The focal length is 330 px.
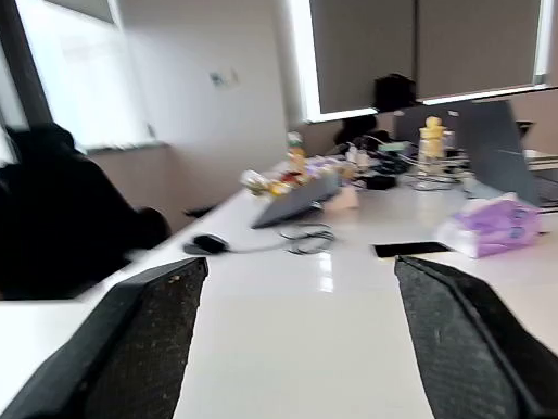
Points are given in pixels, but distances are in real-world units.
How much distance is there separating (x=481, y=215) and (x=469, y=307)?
523mm

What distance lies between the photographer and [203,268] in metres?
0.10

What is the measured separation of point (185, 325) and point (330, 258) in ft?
1.54

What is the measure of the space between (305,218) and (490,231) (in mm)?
363

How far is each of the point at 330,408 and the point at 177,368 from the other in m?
0.23

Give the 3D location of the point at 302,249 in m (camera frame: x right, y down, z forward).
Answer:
(0.042, 0.071, 0.580)

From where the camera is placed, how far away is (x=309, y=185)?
0.73m

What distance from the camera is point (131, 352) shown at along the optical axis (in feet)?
0.20

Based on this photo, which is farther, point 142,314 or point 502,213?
point 502,213

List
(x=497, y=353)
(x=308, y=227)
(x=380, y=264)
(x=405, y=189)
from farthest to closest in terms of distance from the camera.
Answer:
(x=405, y=189)
(x=308, y=227)
(x=380, y=264)
(x=497, y=353)

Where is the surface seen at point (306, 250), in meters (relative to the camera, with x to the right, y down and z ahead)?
(0.049, 0.072, 0.574)

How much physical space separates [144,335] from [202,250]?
55.5 cm

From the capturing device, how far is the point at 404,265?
0.09m

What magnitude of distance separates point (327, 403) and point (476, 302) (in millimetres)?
246

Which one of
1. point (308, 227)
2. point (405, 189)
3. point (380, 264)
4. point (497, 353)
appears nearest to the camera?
point (497, 353)

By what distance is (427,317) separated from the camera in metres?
0.08

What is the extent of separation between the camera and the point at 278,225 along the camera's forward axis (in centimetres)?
71.7

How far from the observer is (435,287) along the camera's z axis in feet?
0.24

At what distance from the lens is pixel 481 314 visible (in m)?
0.06

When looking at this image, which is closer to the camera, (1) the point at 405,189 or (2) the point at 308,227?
(2) the point at 308,227

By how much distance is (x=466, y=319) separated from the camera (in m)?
0.06

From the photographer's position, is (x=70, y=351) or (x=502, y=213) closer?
(x=70, y=351)

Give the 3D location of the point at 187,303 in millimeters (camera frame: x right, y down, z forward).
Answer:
(-24, 25, 86)
